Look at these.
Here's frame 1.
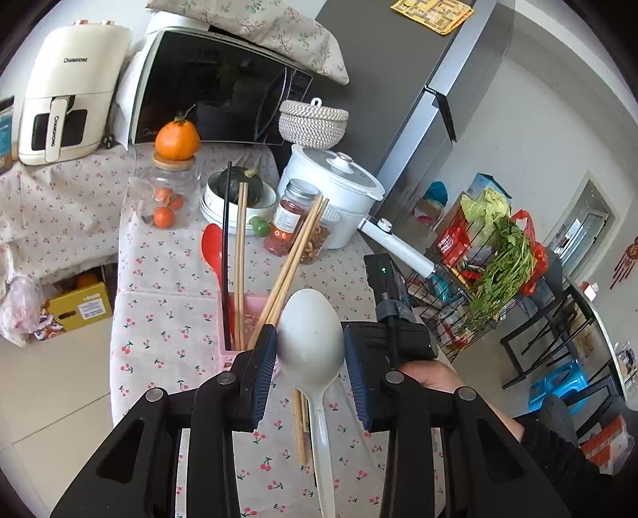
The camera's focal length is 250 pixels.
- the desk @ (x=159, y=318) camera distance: 279 mm
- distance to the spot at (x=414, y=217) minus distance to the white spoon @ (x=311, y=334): 2468 mm
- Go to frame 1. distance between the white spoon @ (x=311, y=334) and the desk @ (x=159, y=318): 264 mm
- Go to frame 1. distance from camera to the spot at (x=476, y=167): 2255 mm
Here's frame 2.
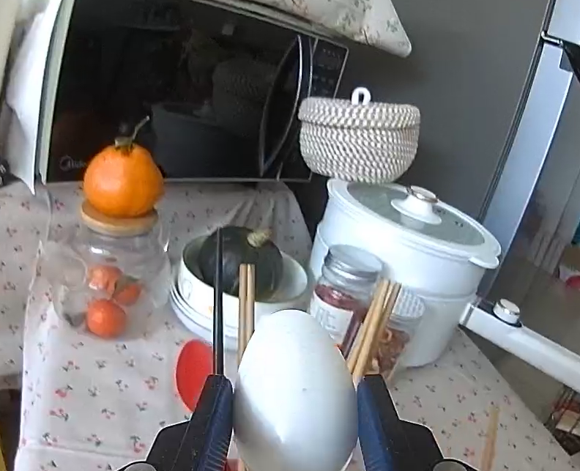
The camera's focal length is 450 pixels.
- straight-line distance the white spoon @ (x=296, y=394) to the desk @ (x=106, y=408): 314 mm
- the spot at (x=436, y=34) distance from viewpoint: 768 mm
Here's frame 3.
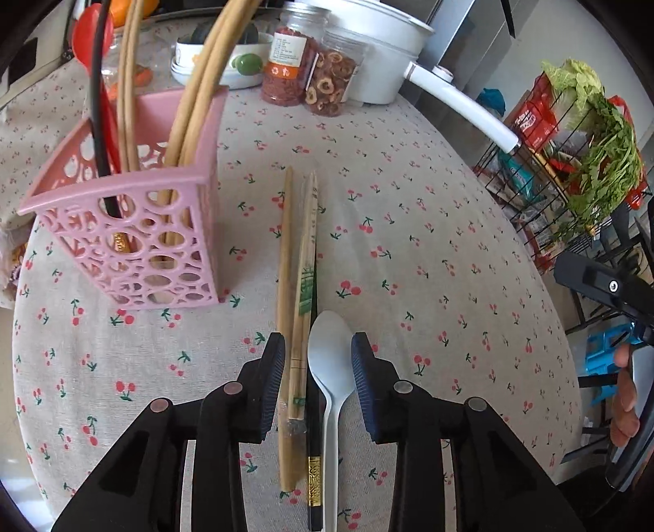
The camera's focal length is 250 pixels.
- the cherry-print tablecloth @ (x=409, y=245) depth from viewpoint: 208 mm
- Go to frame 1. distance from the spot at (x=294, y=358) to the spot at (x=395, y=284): 156 mm
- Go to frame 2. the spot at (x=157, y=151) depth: 566 mm
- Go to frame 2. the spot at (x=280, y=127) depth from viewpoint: 690 mm
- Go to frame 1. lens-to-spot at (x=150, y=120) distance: 332 mm
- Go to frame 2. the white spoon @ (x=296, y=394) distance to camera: 112 mm
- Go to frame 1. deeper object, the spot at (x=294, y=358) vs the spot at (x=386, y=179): the spot at (x=386, y=179)
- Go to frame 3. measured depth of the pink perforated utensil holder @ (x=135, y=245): 79 mm
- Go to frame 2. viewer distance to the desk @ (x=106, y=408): 355 mm
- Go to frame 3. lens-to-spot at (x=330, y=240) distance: 187 mm
